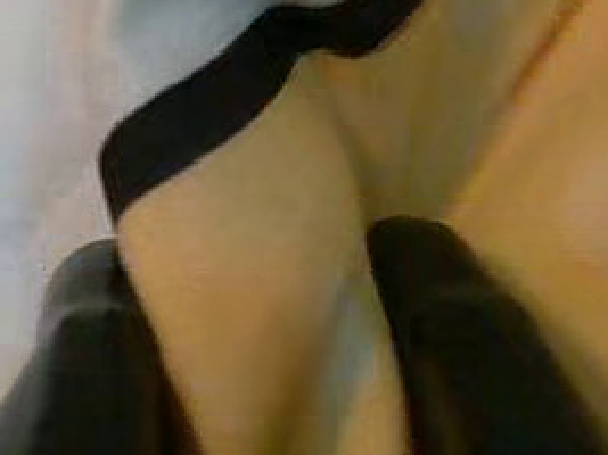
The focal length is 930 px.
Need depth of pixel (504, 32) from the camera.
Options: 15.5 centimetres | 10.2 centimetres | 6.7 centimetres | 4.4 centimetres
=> 10.2 centimetres
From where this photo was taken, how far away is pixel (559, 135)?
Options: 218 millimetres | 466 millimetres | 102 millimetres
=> 102 millimetres
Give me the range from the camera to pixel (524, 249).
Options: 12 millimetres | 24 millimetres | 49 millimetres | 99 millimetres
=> 99 millimetres
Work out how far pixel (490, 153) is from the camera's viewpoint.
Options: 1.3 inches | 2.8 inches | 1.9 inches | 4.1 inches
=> 4.1 inches
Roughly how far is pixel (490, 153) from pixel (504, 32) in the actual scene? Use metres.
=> 0.013 metres
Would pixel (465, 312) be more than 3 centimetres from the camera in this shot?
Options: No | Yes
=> Yes
